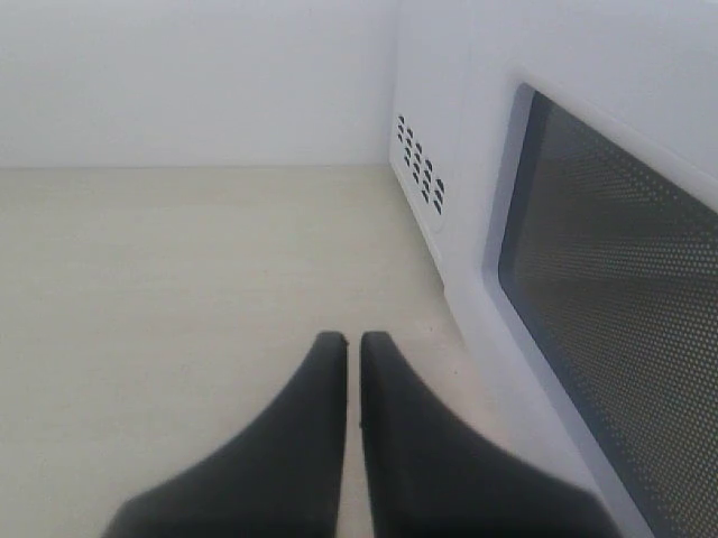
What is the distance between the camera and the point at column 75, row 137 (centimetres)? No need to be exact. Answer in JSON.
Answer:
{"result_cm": 61}
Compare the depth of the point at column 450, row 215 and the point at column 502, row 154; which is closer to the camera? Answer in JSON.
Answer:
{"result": "point at column 502, row 154"}
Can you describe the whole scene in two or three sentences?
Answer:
The view looks into a bare, white-walled space with a pale beige floor, possibly the inside of a microwave. On the right wall there are small dark vent slots and a dark mesh panel set in a white frame. Two dark gripper fingers point into the scene from the bottom edge, and nothing is resting on the floor.
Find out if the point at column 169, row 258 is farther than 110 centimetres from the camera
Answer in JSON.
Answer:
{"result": false}
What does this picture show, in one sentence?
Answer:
It shows the inside of what looks like a microwave, with a pale empty floor, white walls and a dark gripper reaching in from the bottom.
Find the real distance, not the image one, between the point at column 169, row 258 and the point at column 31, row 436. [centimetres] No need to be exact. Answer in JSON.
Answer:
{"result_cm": 20}
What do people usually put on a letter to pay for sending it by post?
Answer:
A postage stamp
